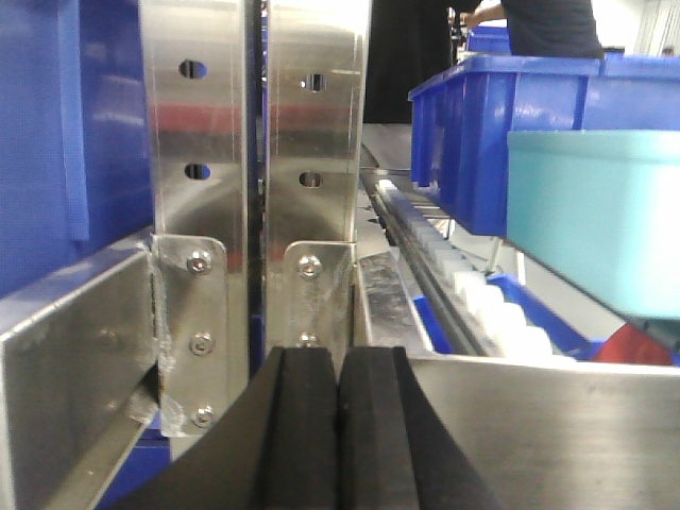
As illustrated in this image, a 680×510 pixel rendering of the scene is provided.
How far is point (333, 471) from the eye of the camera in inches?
3.01

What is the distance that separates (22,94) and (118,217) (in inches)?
4.19

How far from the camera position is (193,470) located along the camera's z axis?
73 mm

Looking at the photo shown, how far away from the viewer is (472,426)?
0.548ft

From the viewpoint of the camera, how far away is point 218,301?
0.283 metres

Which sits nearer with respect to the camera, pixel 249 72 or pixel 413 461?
pixel 413 461

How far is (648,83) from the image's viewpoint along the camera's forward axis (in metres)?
0.501

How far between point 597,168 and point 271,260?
0.218 meters

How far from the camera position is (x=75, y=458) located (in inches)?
8.48

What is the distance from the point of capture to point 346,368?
0.325ft

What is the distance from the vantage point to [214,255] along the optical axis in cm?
27.4

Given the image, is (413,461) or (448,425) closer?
(413,461)

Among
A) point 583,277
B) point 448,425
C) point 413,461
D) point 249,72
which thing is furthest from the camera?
point 583,277

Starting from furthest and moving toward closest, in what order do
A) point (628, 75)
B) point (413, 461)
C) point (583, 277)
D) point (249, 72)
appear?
point (628, 75) → point (583, 277) → point (249, 72) → point (413, 461)

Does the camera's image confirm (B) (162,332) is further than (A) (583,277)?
No

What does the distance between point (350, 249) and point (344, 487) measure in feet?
0.684

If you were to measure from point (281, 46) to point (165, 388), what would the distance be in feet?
0.638

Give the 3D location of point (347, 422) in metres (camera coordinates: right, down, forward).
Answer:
(0.003, 0.031, 0.085)

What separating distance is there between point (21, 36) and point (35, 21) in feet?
0.042

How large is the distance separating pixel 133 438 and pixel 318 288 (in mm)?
123

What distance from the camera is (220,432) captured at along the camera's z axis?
0.082 meters

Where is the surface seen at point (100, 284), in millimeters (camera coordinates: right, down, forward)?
(-99, 23, 232)

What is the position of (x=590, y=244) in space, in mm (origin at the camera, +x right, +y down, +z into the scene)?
(176, 9, 354)
